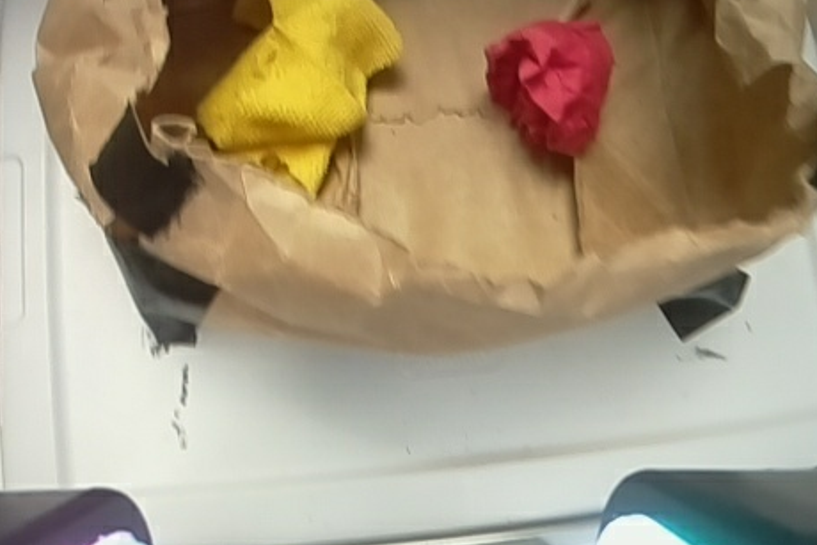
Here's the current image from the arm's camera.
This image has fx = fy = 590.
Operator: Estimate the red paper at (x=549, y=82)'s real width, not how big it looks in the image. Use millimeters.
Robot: 52 mm, roughly.
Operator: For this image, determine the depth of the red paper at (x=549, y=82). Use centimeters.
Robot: Around 23.5 cm.
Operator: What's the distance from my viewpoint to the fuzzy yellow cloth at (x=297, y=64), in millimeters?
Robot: 241 mm or so.
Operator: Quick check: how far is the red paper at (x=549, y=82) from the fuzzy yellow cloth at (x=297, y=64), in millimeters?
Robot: approx 104 mm
